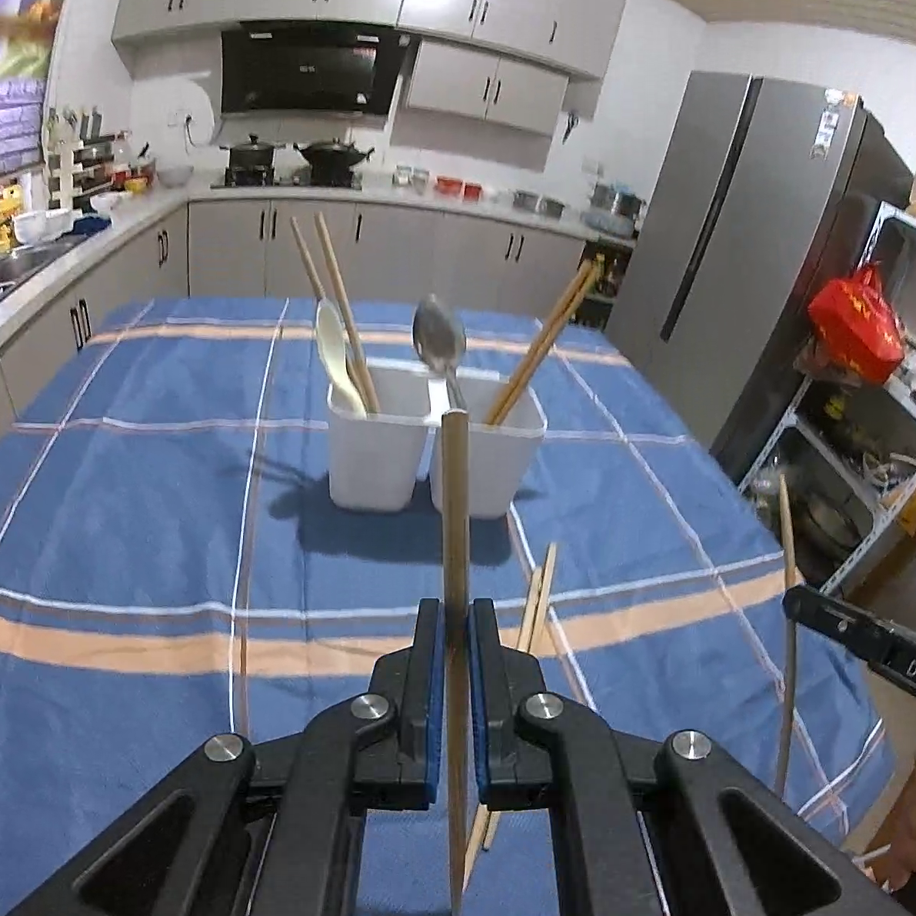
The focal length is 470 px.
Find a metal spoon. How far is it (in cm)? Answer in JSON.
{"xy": [441, 344], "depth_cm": 33.1}
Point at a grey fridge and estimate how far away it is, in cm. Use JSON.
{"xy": [774, 181], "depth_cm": 106.5}
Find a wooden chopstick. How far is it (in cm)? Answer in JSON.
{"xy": [346, 309], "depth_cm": 32.1}
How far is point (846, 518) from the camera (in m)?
1.416
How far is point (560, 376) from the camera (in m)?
0.616
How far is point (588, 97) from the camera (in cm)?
200.4
